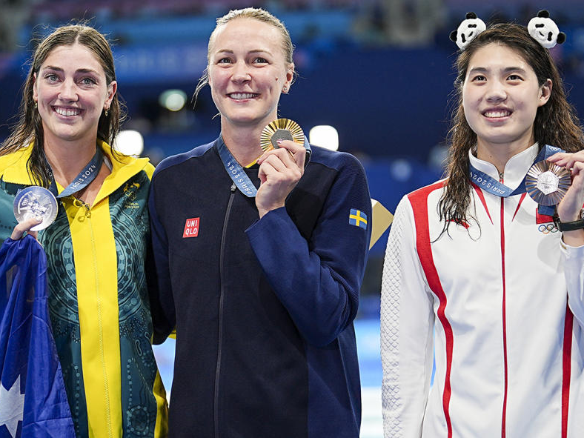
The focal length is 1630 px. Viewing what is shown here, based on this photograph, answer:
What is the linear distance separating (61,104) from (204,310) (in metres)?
0.86

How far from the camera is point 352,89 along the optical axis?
22545 mm

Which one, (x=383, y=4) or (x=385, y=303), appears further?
(x=383, y=4)

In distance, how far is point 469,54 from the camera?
489cm

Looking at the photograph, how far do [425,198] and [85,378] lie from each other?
1.14 metres

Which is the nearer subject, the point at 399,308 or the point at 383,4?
the point at 399,308

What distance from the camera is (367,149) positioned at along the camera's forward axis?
2347 centimetres

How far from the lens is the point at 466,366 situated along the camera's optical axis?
14.6ft

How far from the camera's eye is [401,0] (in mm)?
23744

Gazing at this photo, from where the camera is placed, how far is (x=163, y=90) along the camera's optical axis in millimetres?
23554

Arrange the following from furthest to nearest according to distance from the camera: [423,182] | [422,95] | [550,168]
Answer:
[422,95] > [423,182] > [550,168]

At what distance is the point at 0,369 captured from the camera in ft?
14.9

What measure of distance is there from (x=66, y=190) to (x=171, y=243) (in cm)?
37

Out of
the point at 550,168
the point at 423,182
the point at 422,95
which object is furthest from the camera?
the point at 422,95

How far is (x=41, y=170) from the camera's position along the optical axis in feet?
16.6

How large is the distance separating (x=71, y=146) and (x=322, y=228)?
92 centimetres

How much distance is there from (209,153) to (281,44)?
1.41 ft

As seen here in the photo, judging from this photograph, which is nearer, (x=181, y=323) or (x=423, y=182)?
(x=181, y=323)

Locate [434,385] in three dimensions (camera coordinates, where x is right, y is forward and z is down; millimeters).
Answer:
(405, 4631, 471)

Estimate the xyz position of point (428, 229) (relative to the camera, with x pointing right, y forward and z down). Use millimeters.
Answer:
(397, 4744, 30)

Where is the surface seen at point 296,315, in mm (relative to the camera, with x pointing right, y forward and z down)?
(13, 4415, 261)

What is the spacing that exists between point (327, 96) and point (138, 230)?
17.7 m

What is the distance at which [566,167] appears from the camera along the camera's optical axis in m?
4.17
